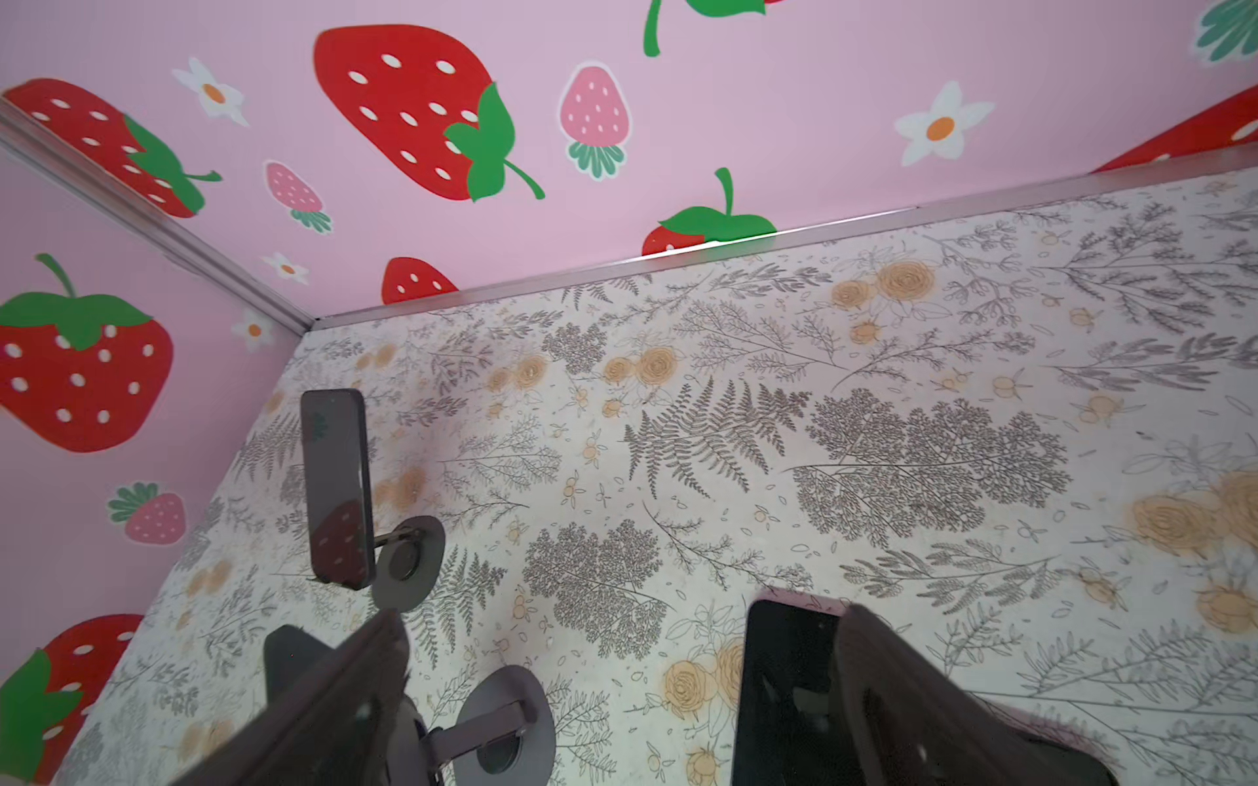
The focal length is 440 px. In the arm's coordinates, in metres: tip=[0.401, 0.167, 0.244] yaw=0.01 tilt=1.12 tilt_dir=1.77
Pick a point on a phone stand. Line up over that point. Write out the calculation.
Phone stand: at (413, 547)
Going straight down, the gripper lands at: (763, 694)
Offset right in the picture ~ -0.310 m
Offset up in the picture ~ 0.115 m
Picture right, in the arm's axes = (cos(yaw), sin(yaw)) = (cos(0.01), sin(0.01)) = (1.000, 0.010)
Picture up, in the arm's axes = (-sin(yaw), cos(yaw)) = (-0.010, 1.000)
Move = offset right * picture right + offset up * picture up = -0.310 * (1.000, 0.010) + 0.115 * (-0.010, 1.000) = (-0.311, 0.112) m
New position = tip + move = (0.401, 0.167) + (-0.311, 0.112) = (0.090, 0.279) m
Distance to move = sqrt((-0.311)**2 + 0.112**2) = 0.331 m
Lined up already (within 0.02 m)? 0.331 >= 0.02, so no
